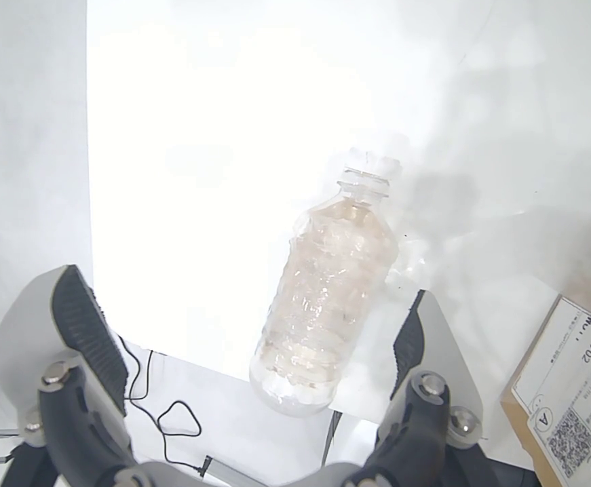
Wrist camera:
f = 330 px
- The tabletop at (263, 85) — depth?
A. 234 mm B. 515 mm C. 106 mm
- A
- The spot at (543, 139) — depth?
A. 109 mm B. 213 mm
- B
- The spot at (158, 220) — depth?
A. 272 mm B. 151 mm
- A
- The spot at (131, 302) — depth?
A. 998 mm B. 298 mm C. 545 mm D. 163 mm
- B
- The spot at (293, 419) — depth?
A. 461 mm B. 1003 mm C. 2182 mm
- B
